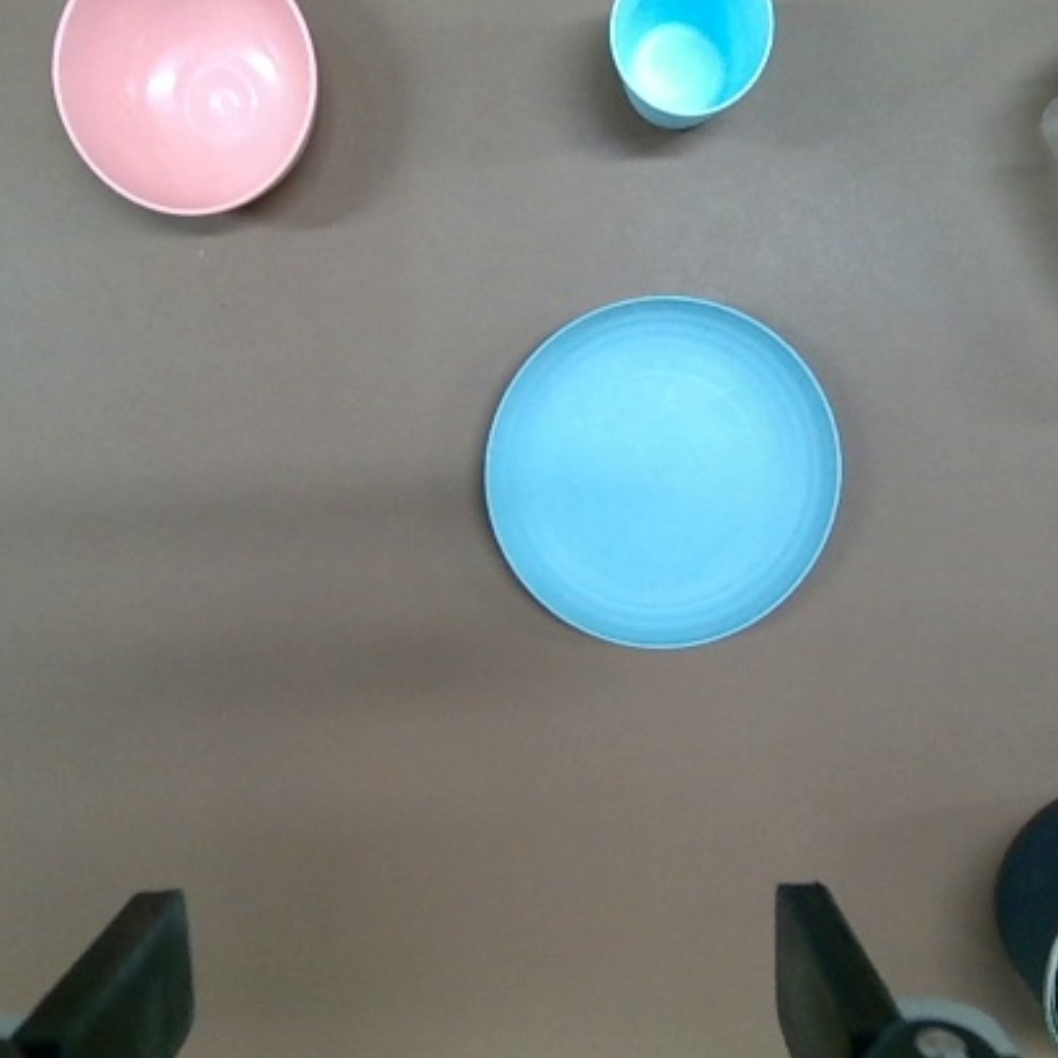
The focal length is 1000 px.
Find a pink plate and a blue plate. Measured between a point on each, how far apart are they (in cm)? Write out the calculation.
Pink plate: pixel (181, 45), depth ≈ 53.8 cm
Blue plate: pixel (662, 482), depth ≈ 58.3 cm
Gap in the image plane ≈ 35.6 cm
Depth gap = 58.3 − 53.8 = 4.5 cm
Total distance = √(gap in the image plane² + depth gap²) = √(35.6² + 4.5²) = 35.9 cm
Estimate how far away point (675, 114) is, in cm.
49.8
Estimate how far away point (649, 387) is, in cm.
57.4
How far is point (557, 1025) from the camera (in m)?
0.65
